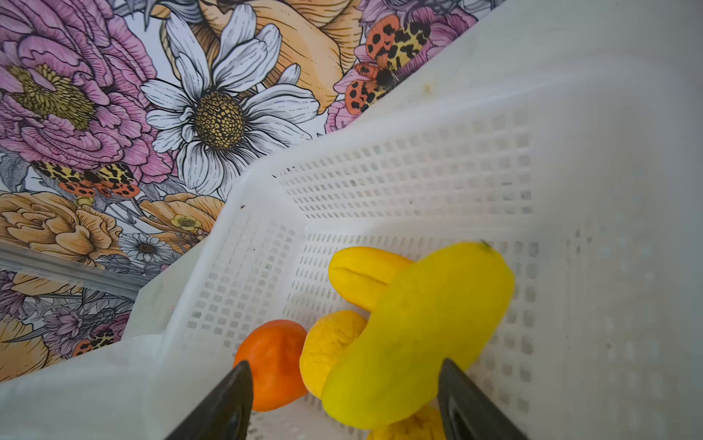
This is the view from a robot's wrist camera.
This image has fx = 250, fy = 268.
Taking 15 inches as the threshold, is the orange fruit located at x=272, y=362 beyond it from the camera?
no

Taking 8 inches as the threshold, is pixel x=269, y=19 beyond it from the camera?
yes

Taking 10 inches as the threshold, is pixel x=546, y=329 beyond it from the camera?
no

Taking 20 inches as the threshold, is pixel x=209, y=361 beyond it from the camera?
no

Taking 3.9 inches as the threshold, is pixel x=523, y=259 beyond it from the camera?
yes

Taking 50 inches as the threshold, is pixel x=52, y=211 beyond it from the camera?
no

